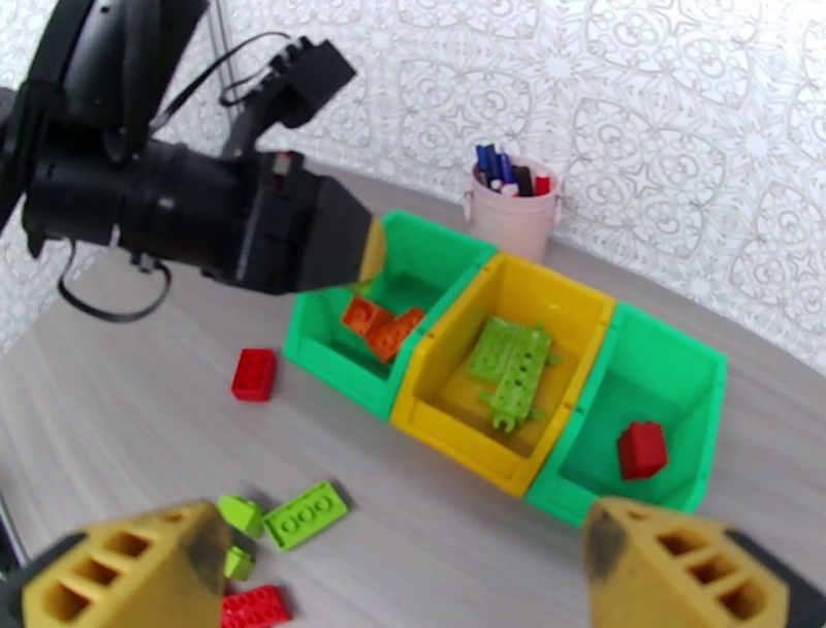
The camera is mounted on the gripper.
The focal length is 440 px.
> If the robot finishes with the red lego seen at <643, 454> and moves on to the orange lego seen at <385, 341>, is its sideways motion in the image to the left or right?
left
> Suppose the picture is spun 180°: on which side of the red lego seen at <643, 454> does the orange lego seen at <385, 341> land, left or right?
right
